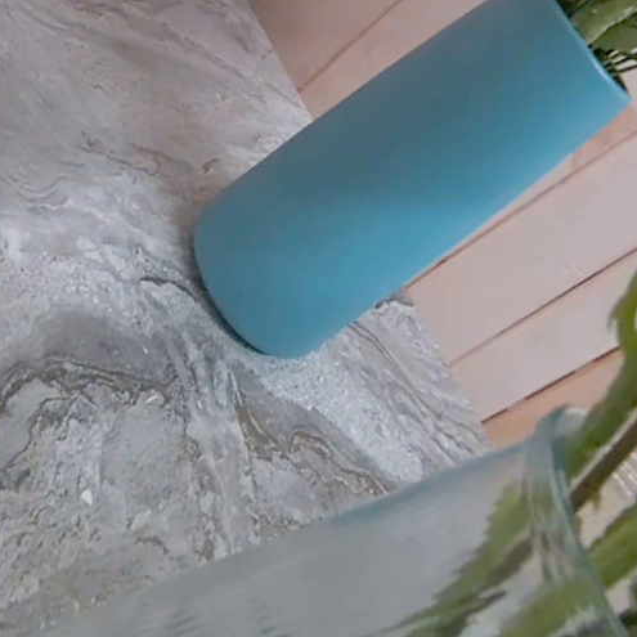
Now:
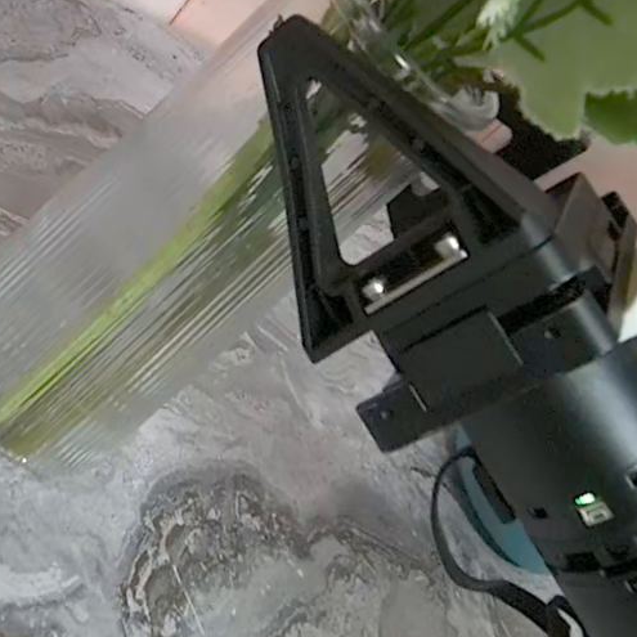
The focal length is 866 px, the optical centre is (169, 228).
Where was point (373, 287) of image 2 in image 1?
moved
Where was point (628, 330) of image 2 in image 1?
moved
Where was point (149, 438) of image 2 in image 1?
out of view
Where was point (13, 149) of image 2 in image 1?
out of view
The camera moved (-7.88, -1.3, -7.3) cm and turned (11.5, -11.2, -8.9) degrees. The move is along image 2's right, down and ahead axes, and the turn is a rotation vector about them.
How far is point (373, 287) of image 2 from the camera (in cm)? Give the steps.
Match in image 1: it moved, so can't triangulate
Depth by eye ≈ 21.7 cm
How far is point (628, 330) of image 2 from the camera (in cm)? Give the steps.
Match in image 1: it moved, so can't triangulate
Depth by eye ≈ 20.8 cm
